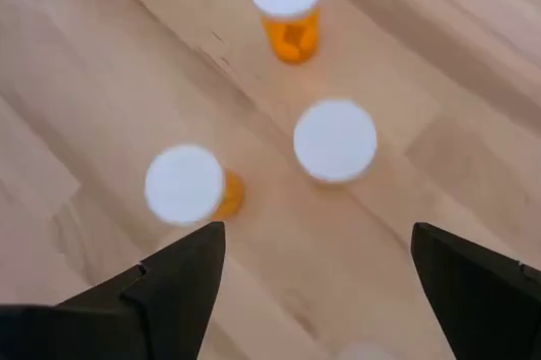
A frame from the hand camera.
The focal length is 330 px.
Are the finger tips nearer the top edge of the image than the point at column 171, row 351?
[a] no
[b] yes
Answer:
[b]
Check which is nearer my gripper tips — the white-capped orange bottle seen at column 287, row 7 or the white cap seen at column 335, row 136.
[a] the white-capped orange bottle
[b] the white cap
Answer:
[b]
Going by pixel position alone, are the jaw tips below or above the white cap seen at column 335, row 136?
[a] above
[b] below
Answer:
[b]
